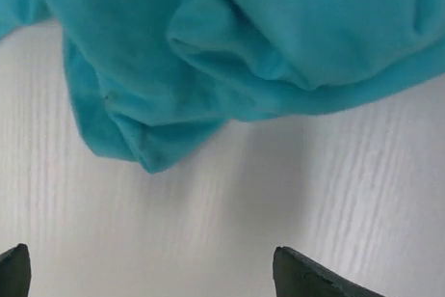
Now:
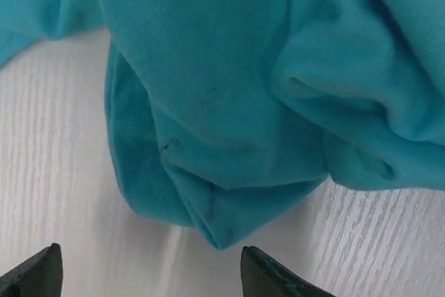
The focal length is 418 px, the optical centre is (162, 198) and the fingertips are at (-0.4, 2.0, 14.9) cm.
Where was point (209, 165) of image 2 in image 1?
[138, 109]
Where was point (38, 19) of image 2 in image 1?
[13, 11]
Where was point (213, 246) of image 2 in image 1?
[148, 172]
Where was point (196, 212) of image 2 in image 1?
[135, 148]
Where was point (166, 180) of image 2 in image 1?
[113, 125]
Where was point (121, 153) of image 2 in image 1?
[78, 107]
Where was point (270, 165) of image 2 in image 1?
[179, 105]
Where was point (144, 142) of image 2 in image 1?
[95, 96]
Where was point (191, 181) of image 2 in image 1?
[128, 123]
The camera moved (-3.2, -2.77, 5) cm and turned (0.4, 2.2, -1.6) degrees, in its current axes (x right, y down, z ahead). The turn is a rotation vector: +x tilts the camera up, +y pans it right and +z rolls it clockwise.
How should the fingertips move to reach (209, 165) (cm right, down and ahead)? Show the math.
In image 1: (138, 109)
Lens distortion: small
Without the rotation = (138, 109) rotated by (-0.4, -2.2, 1.6) degrees = (124, 111)
Shift in x = 124 - 209 = -85 px
Pixels from centre = 124 - 162 = -38 px
Depth = (focal length * move right - pixels from centre * move ahead) / shift = (418 * (-3.2) - (-38) * 5) / (-85) = (-1337.6 - (-190)) / (-85) = -1147.6 / (-85) = 13.5 cm
Right of the camera = (x - centre x) * depth / focal length = (209 - 162) * 13.5 / 418 = 1.5 cm
Down from the camera = (y - centre y) * depth / focal length = (165 - 198) * 13.5 / 418 = -1.1 cm
From the fingertips = (right, down, depth) - fingertips = (1.5, -1.1, 13.5) - (-0.4, 2.0, 14.9) = (1.9, -3.1, -1.4) cm
If I closed now, would that point be between the fingertips? no
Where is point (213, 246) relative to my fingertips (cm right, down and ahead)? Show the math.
In image 1: (148, 172)
Lens distortion: small
Without the rotation = (148, 172) rotated by (-0.4, -2.2, 1.6) degrees = (133, 174)
Shift in x = 133 - 213 = -80 px
Pixels from centre = 133 - 162 = -29 px
Depth = (focal length * move right - pixels from centre * move ahead) / shift = (418 * (-3.2) - (-29) * 5) / (-80) = (-1337.6 - (-145)) / (-80) = -1192.6 / (-80) = 14.9 cm
Right of the camera = (x - centre x) * depth / focal length = (213 - 162) * 14.9 / 418 = 1.8 cm
Down from the camera = (y - centre y) * depth / focal length = (246 - 198) * 14.9 / 418 = 1.7 cm
From the fingertips = (right, down, depth) - fingertips = (1.8, 1.7, 14.9) - (-0.4, 2.0, 14.9) = (2.2, -0.3, 0.0) cm
If I closed now, would that point be between the fingertips? maybe
